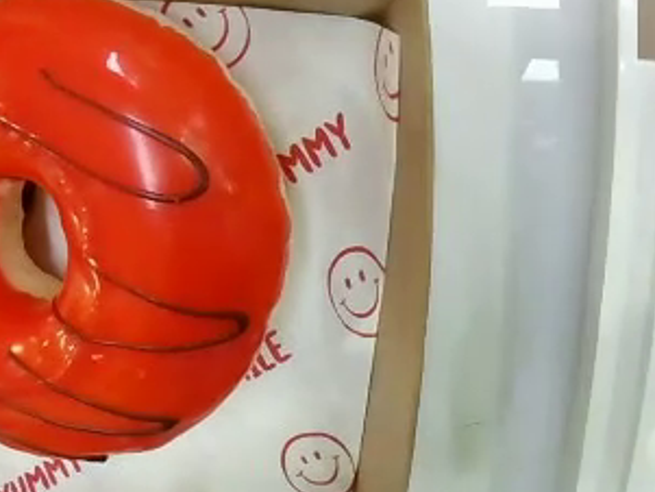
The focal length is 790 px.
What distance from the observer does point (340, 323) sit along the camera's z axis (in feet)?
0.523

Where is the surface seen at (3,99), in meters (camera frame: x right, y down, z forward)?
(-0.054, -0.026, 0.123)

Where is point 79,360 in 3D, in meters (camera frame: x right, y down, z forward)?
(-0.044, 0.020, 0.134)

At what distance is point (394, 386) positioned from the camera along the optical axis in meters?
0.149

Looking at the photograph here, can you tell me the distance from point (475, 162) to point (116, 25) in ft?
0.227

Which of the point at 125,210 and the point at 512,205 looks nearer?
the point at 125,210

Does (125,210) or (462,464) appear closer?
(125,210)

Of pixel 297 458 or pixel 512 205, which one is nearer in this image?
pixel 512 205

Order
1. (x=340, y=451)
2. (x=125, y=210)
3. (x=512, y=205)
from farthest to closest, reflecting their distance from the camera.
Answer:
(x=340, y=451), (x=512, y=205), (x=125, y=210)

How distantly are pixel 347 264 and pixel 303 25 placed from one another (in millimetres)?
47

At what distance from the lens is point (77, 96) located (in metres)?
0.122

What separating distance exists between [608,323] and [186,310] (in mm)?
74

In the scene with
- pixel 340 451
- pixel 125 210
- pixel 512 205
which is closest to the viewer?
pixel 125 210

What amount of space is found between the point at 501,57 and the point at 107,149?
7.2cm

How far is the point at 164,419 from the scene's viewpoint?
14.0 centimetres

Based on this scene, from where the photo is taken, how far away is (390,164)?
149 mm

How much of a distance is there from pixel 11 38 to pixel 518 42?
0.089m

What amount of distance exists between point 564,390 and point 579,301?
1.9cm

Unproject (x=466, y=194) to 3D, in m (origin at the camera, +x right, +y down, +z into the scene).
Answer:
(0.026, -0.010, 0.148)

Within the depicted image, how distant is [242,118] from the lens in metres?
0.128

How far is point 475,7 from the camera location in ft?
0.456

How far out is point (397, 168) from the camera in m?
0.146

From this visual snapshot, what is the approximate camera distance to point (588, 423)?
0.139 metres
